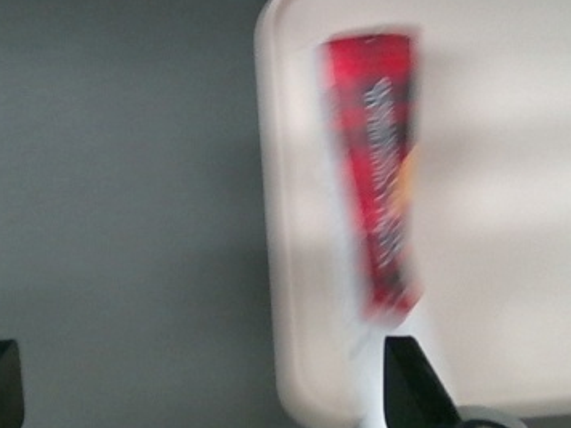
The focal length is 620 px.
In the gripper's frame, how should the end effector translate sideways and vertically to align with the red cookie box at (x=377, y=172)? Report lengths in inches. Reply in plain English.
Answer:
In gripper coordinates, pointing the fingers straight at the red cookie box at (x=377, y=172) calls for a shift of 2.8 inches to the right and 0.8 inches up.
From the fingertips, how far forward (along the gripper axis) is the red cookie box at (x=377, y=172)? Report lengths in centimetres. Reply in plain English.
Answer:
In the pointing direction, the distance still to close between the jaws and the red cookie box at (x=377, y=172) is 11.5 centimetres.
